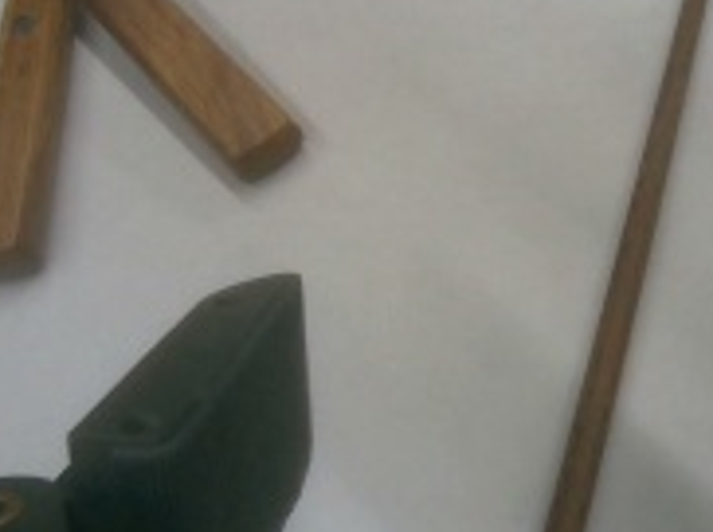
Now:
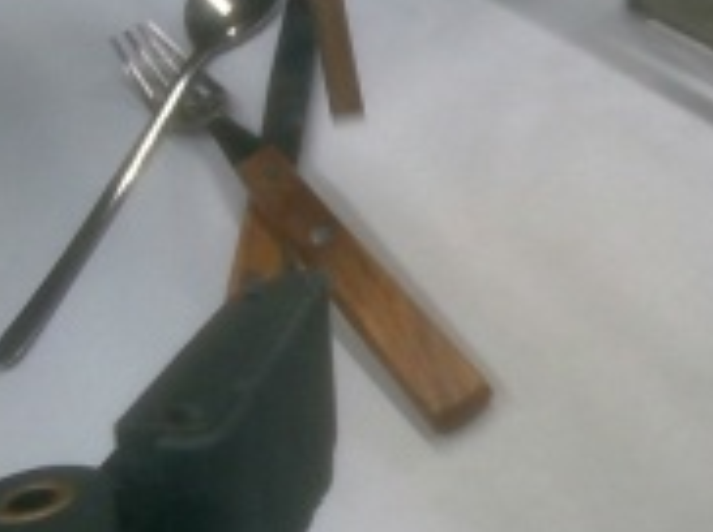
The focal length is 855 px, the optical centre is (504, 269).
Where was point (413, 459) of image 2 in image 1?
[217, 212]
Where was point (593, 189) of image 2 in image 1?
out of view
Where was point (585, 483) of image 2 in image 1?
[406, 224]
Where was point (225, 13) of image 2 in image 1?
out of view
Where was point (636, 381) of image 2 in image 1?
[465, 118]
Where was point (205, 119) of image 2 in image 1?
out of view
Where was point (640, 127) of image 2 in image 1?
out of view
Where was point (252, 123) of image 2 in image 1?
out of view
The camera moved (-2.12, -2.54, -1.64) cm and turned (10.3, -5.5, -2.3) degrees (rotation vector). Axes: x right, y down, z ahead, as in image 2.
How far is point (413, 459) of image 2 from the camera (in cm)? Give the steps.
Match in image 1: (217, 212)
Lens distortion: small
Corrected for the turn = (217, 212) rotated by (-10.3, 5.5, 2.3) degrees = (305, 356)
Shift in x = 305 − 413 = -108 px
Pixels from centre = 305 − 504 = -199 px
Depth = (focal length × move right − pixels from centre × move ahead) / shift = (855 × (-2.12) − (-199) × (-1.64)) / (-108) = (-1812.6 − 326.36) / (-108) = -2138.96 / (-108) = 19.8 cm
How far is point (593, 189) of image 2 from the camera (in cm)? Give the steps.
Match in image 1: out of view, so can't triangulate
Depth by eye ≈ 24.0 cm
